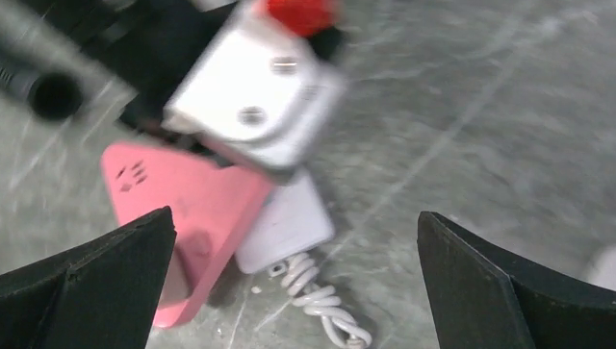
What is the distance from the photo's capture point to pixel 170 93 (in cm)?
19.6

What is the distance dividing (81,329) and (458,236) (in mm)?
94

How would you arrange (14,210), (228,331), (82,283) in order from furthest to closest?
(14,210), (228,331), (82,283)

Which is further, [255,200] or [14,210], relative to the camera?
[14,210]

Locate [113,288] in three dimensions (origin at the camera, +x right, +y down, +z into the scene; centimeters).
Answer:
(-4.9, 2.9, 10.5)

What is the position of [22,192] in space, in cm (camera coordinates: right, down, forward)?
(-28.7, 1.8, 41.9)

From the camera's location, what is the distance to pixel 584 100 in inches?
12.91

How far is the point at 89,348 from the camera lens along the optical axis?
0.10 meters

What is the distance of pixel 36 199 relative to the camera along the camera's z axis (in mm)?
414

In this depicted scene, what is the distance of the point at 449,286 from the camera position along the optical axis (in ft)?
0.37

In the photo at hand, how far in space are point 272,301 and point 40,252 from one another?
0.24 meters

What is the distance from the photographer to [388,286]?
13.07 inches

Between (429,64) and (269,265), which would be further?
(429,64)

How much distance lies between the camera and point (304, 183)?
0.33 metres

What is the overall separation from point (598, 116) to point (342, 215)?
0.22m

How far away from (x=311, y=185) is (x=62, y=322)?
0.25 meters

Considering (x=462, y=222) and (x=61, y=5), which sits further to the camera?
(x=462, y=222)

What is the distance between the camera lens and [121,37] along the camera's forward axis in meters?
0.18

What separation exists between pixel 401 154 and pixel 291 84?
0.736 feet

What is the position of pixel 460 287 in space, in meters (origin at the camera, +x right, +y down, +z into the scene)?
(0.038, 0.029, 0.105)

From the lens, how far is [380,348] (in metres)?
0.33

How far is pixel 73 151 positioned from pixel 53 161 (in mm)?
24

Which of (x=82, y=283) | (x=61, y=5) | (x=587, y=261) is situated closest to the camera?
(x=82, y=283)
